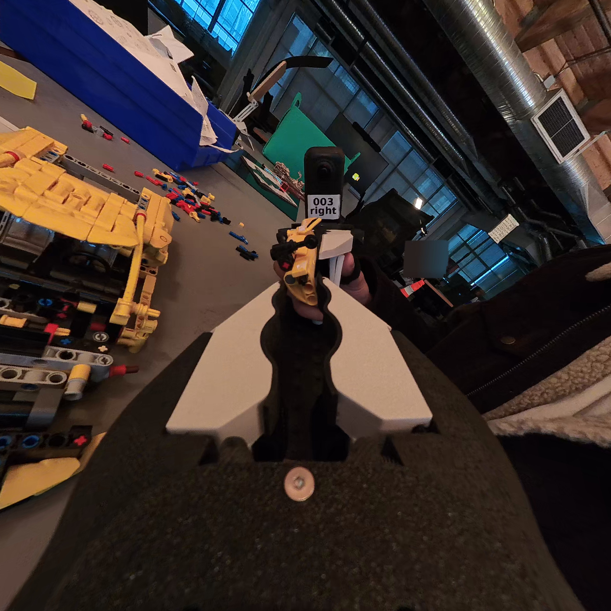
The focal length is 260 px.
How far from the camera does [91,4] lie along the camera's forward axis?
391mm

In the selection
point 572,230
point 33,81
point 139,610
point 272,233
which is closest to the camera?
point 139,610

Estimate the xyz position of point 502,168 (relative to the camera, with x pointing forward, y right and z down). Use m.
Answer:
(4.593, 3.538, -2.449)

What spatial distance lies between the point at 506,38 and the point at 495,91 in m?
0.45

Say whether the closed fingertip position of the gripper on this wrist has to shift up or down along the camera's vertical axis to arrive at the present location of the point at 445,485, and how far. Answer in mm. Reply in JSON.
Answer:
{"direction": "down", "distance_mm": 52}

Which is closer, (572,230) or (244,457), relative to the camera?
(244,457)

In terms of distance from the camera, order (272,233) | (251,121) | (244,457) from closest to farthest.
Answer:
(244,457)
(272,233)
(251,121)

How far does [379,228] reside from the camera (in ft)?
4.33

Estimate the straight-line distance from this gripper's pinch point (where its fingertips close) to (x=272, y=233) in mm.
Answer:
433

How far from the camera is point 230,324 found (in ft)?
0.32

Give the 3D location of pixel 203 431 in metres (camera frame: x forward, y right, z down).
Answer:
(0.063, -0.025, 0.031)

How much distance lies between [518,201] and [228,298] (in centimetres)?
642.2

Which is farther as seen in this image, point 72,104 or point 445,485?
point 72,104

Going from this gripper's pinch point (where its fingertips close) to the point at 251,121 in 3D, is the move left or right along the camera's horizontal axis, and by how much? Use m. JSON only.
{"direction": "left", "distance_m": 0.562}

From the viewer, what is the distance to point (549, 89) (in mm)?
3146

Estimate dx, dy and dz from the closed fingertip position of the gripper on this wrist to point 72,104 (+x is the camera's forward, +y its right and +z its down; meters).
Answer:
(0.215, -0.334, -0.274)

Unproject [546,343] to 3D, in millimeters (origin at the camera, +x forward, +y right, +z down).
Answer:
(258, 243, 39)

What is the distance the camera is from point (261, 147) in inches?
58.48

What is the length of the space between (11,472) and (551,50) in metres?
5.10

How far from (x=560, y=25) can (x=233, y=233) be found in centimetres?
403.8

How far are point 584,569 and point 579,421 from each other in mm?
88

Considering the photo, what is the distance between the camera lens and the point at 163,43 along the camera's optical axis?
491mm

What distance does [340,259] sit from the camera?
223 mm

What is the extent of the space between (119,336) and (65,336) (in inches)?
1.26

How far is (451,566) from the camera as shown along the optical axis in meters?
0.04

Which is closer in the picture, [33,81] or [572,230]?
[33,81]

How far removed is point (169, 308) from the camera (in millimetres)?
229
